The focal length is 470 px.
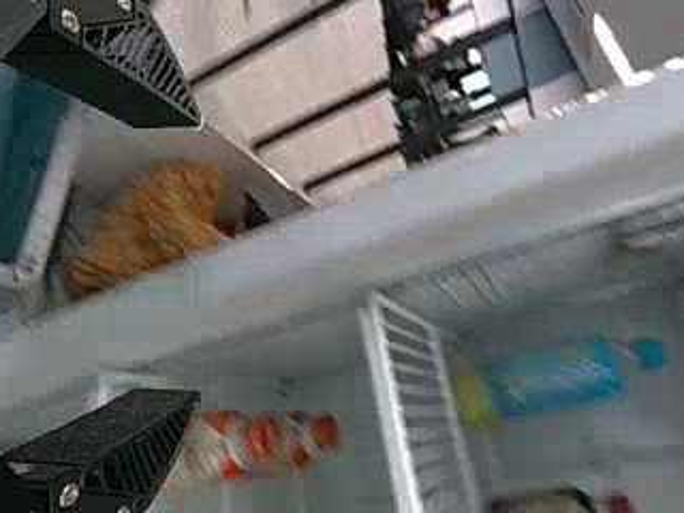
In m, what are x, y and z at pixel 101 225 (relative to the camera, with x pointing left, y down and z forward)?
(0.614, -0.080, 1.226)

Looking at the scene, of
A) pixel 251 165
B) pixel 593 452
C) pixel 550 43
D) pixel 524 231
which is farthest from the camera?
pixel 550 43

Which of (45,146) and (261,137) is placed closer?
(45,146)

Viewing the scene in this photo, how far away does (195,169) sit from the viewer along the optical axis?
1.302 metres

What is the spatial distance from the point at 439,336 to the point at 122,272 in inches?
36.70

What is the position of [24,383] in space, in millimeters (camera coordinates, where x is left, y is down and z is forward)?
(313, 126, 476)

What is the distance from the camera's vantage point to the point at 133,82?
14.9cm

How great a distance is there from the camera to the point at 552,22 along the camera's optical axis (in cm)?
575.6

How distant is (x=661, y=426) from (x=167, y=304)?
556mm

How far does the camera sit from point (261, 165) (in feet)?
4.704

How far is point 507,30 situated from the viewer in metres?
1.149

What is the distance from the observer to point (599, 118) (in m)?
0.259

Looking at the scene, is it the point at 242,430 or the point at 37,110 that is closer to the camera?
the point at 242,430

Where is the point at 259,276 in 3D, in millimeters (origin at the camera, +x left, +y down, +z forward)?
(59, 15, 341)

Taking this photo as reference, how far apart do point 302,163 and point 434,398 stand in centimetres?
139.6

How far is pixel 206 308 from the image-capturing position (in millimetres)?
371

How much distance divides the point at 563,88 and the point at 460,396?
6.191 metres

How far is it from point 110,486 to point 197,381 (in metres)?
0.464

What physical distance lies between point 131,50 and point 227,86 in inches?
54.91

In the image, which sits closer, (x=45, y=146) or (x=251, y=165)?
(x=45, y=146)

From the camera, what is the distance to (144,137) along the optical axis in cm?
121.7

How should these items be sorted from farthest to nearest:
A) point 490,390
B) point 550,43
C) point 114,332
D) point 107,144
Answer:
point 550,43 → point 107,144 → point 490,390 → point 114,332

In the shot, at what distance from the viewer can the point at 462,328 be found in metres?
0.584
